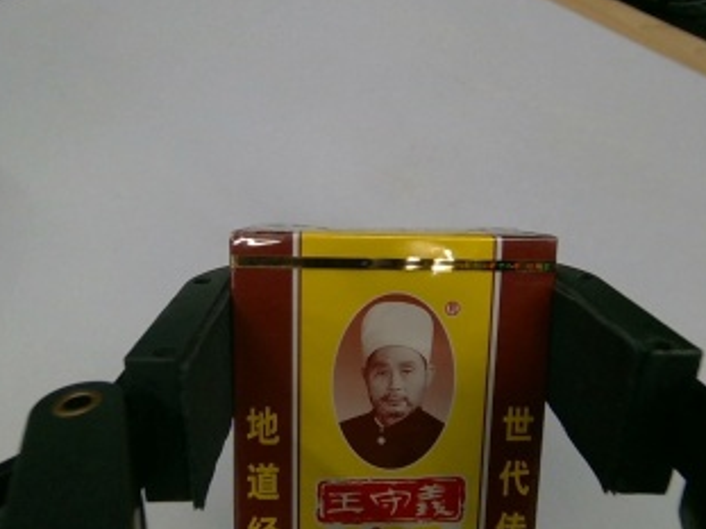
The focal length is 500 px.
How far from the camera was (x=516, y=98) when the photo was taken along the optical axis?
0.293 meters

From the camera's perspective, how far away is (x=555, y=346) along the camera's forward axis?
87 mm

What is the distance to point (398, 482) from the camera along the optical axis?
3.49 inches

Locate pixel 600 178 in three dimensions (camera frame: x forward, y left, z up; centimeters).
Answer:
(26.6, -13.3, 4.6)

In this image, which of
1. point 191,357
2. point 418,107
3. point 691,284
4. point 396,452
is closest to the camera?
point 191,357

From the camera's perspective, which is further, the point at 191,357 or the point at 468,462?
the point at 468,462

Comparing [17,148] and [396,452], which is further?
[17,148]

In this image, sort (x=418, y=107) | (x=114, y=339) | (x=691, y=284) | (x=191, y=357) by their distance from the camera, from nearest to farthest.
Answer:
(x=191, y=357)
(x=114, y=339)
(x=691, y=284)
(x=418, y=107)

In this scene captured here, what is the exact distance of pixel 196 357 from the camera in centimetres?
6.8

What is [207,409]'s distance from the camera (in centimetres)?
7.3

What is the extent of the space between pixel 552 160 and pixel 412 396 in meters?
0.223

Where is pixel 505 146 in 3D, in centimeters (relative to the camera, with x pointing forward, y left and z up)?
(27.4, -8.4, 6.5)

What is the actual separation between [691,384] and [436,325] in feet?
0.122

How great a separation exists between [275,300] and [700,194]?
27.1 cm

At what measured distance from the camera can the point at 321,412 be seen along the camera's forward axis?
87 mm

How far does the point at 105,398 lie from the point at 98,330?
0.545 feet

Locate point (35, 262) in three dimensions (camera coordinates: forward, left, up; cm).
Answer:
(22.4, 14.6, 0.1)

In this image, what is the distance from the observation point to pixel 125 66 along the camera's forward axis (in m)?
0.293

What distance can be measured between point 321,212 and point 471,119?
0.354 feet

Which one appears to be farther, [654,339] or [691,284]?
[691,284]

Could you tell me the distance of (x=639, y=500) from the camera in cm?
18.7

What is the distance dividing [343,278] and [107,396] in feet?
0.131

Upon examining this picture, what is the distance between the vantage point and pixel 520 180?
262 millimetres
